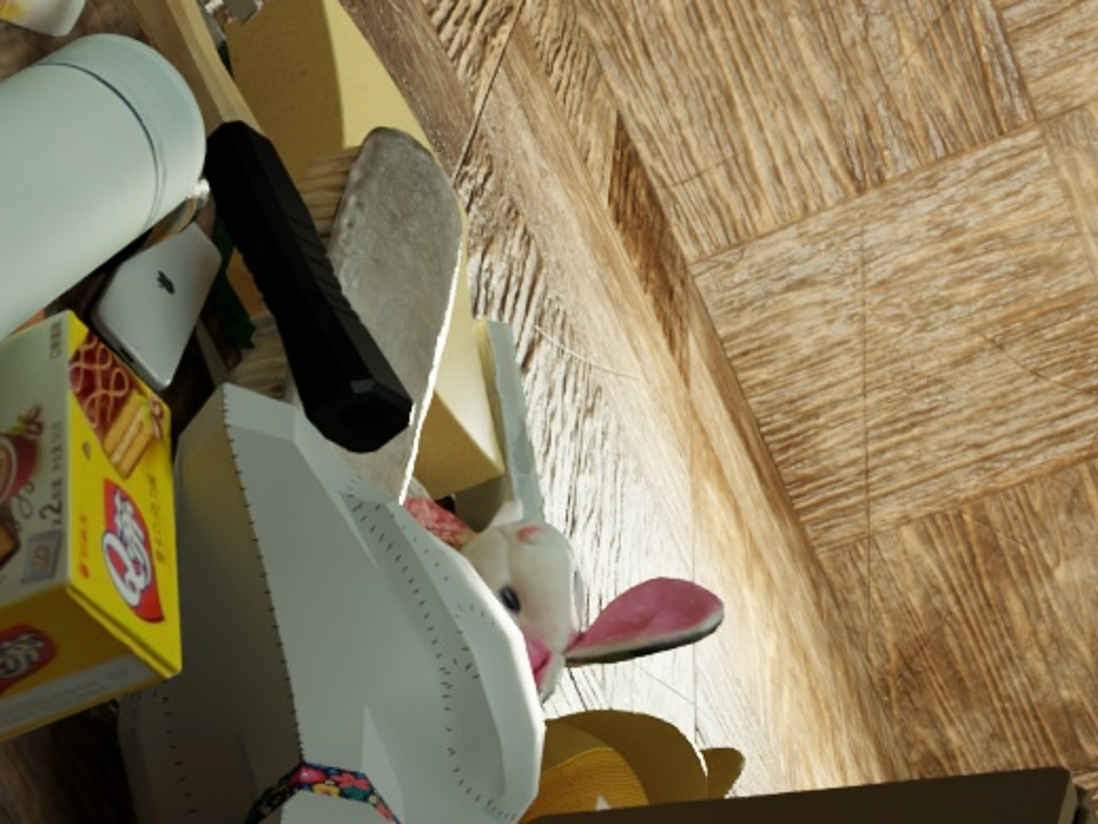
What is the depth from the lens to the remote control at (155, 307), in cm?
86.6
